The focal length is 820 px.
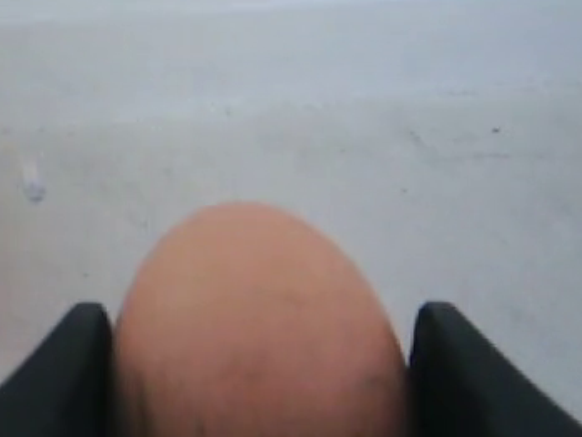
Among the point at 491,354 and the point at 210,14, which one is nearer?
the point at 491,354

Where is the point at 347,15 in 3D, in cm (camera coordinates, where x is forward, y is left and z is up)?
(17.0, -1.2, 4.2)

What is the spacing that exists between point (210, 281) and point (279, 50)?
0.080 metres

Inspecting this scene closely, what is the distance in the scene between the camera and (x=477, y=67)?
0.559 ft

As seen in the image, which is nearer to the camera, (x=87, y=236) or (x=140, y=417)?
(x=140, y=417)

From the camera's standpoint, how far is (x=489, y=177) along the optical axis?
0.554 ft

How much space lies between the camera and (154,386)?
9.8cm

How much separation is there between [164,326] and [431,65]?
0.094 metres

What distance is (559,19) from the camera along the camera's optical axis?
172mm

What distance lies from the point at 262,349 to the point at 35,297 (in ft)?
0.270

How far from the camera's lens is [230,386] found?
0.094m

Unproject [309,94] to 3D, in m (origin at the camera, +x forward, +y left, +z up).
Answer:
(0.168, -0.004, 0.026)

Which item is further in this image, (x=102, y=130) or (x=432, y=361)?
(x=102, y=130)

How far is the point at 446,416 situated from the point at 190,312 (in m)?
0.033

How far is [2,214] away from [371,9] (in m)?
0.086

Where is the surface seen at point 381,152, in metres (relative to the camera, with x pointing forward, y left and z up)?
(0.168, -0.018, 0.014)

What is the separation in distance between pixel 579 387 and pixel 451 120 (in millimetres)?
58

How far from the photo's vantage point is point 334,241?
6.55 inches

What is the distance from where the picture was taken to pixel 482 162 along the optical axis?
16.9 cm

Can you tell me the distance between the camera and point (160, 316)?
0.331ft

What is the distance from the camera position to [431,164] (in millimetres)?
169
